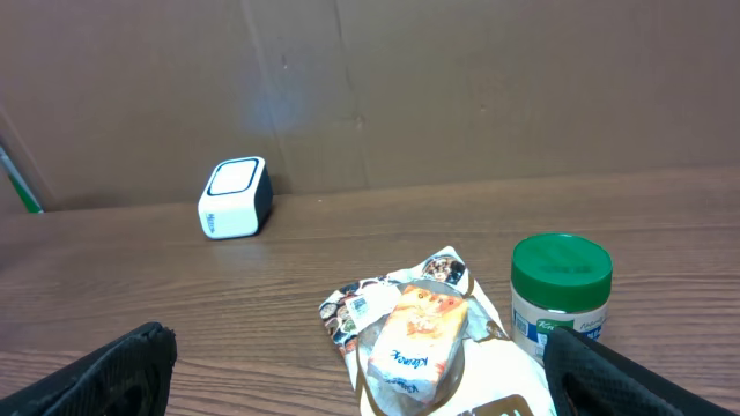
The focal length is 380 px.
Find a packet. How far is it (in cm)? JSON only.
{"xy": [445, 368], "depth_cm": 24.0}
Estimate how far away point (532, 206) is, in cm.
50.2
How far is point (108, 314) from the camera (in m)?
0.45
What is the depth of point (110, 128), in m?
0.73
